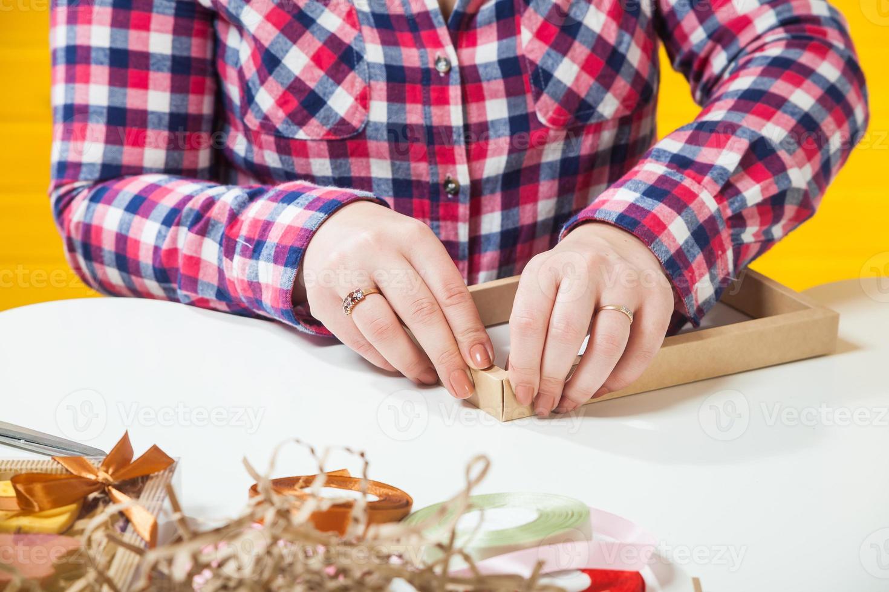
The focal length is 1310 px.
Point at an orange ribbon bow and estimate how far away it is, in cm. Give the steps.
Position in the image: (94, 482)
Edge pixels: (13, 487), (172, 463)
Size in the image = √((172 - 13)² + (487 - 463)²) = 161 px
True size ≈ 8.7 cm
Depth = focal length × true size / size in the image = 1310 × 8.7 / 161 = 70.8 cm
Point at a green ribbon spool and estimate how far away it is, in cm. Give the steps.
Position in the image: (510, 538)
Edge pixels: (409, 524), (588, 516)
Size in the image = √((588 - 409)² + (524 - 516)²) = 179 px
True size ≈ 9.8 cm
Depth = focal length × true size / size in the image = 1310 × 9.8 / 179 = 71.7 cm
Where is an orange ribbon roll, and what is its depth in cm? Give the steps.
Position in the image: (342, 510)
Edge pixels: (250, 489), (410, 508)
Size in the image = √((410 - 250)² + (508 - 489)²) = 161 px
True size ≈ 9.2 cm
Depth = focal length × true size / size in the image = 1310 × 9.2 / 161 = 74.9 cm
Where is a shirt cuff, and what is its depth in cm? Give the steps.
Position in the image: (670, 232)
Edge pixels: (622, 179), (722, 289)
Size in the image = √((722 - 622)² + (289 - 179)²) = 149 px
True size ≈ 11.6 cm
Depth = focal length × true size / size in the image = 1310 × 11.6 / 149 = 102.0 cm
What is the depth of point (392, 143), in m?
1.24
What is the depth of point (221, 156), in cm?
136.1
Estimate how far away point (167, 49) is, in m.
1.22
